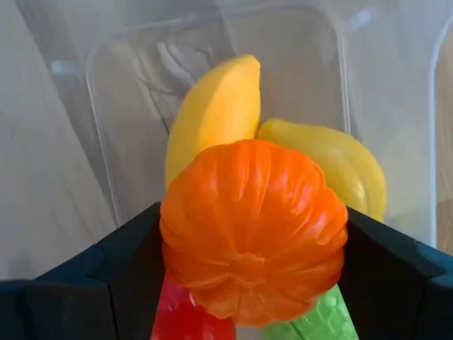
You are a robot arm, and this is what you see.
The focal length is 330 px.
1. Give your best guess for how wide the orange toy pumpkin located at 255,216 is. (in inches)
About 1.8 in across.
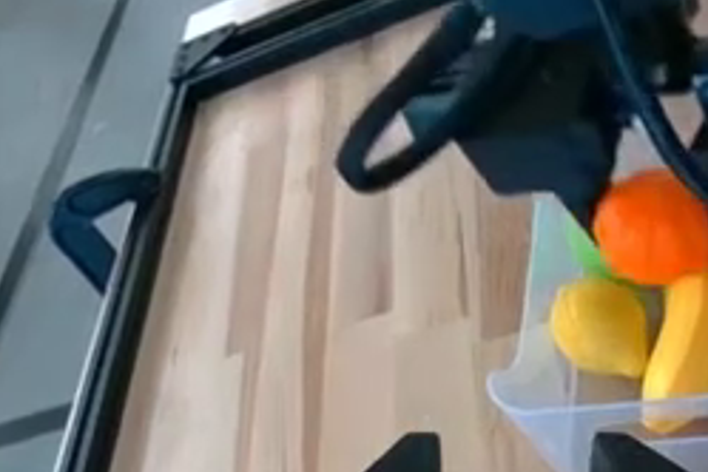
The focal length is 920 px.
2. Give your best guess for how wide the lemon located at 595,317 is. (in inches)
About 1.7 in across.
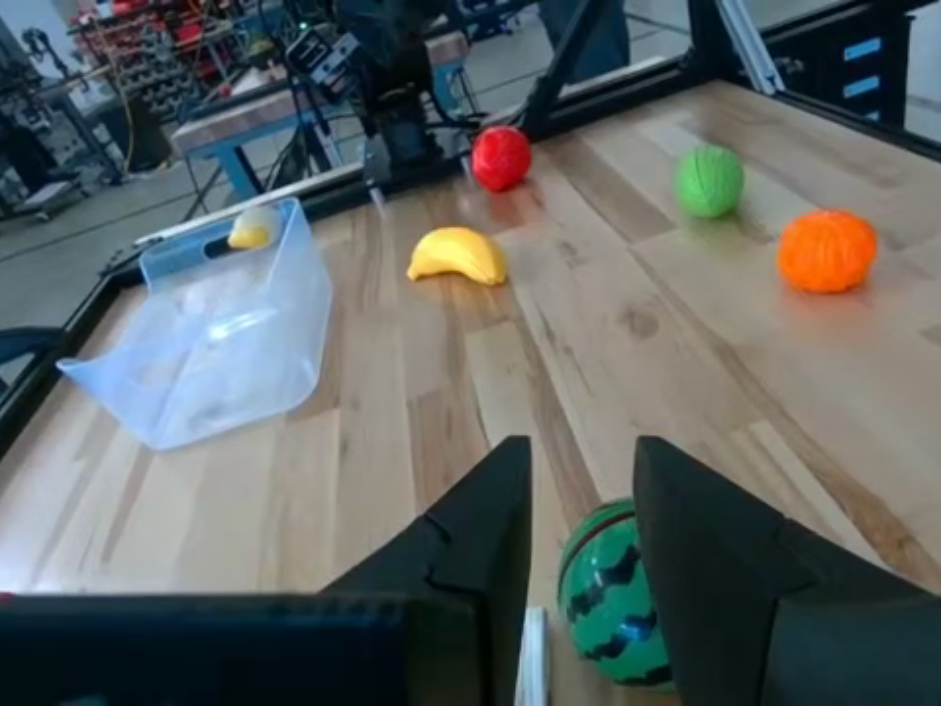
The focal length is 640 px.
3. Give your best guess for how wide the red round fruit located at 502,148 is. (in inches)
About 2.2 in across.
